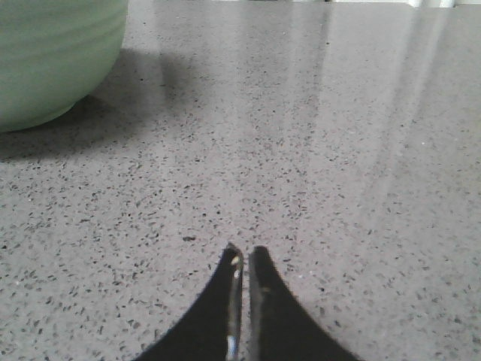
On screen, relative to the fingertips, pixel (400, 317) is lower.
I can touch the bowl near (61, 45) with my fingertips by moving 9.8 centimeters to the left, 6.5 centimeters up and 11.5 centimeters forward.
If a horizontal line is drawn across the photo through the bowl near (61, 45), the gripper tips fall below it.
